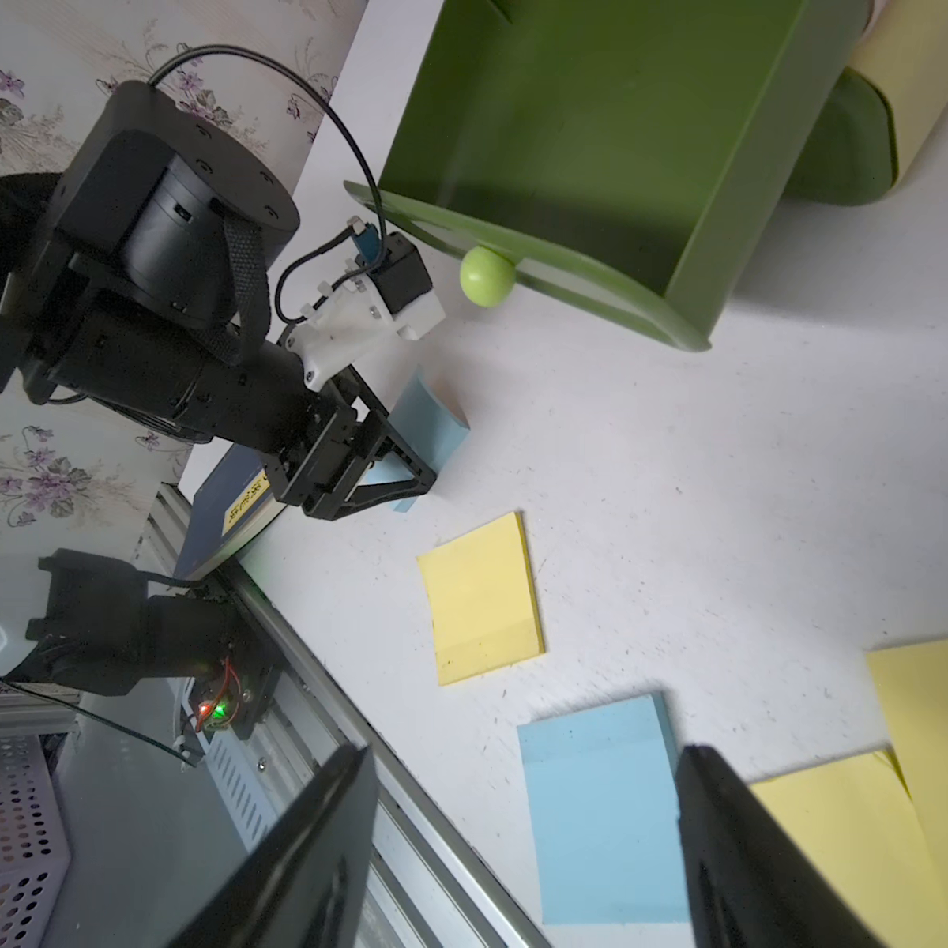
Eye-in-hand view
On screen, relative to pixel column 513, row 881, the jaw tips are higher.
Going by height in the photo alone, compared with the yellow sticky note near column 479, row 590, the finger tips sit lower.
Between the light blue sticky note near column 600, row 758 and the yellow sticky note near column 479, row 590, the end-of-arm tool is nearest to the light blue sticky note.
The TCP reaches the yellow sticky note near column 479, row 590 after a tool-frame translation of 2.1 cm left, 11.0 cm down and 18.8 cm forward.
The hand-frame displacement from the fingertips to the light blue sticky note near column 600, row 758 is 3.8 cm right, 12.7 cm down and 9.8 cm forward.
